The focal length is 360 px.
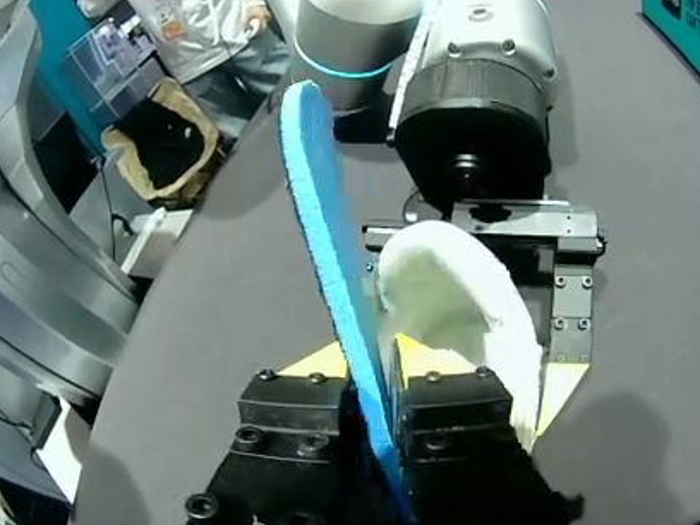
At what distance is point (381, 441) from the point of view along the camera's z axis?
9.6cm

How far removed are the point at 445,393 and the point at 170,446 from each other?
26.9cm

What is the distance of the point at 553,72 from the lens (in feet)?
0.584

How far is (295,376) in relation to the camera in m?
0.097

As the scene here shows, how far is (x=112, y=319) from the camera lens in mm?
601

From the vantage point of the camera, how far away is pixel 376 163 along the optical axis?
1.112ft

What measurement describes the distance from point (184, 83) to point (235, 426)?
1.158 meters

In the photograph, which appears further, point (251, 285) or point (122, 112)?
point (122, 112)

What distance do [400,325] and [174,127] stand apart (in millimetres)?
2064

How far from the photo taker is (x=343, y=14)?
0.219 m

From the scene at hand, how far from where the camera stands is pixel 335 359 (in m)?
0.108

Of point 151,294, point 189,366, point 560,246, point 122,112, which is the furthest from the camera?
point 122,112

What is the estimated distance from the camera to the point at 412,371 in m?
0.097

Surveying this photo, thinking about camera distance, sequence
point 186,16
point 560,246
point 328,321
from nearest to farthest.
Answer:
point 560,246 → point 328,321 → point 186,16

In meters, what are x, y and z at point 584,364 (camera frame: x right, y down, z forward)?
(0.102, 0.050, 0.134)

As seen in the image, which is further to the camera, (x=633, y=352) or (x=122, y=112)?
(x=122, y=112)

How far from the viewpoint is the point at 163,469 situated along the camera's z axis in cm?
23.9

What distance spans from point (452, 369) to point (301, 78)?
306 millimetres

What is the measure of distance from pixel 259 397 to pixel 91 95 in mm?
2213

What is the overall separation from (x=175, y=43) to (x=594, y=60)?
1.117m

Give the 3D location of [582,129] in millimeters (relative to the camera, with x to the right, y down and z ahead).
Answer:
(205, -111, 257)

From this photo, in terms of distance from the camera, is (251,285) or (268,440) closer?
(268,440)

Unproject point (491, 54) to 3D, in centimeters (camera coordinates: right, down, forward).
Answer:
(8.3, -12.1, 17.7)
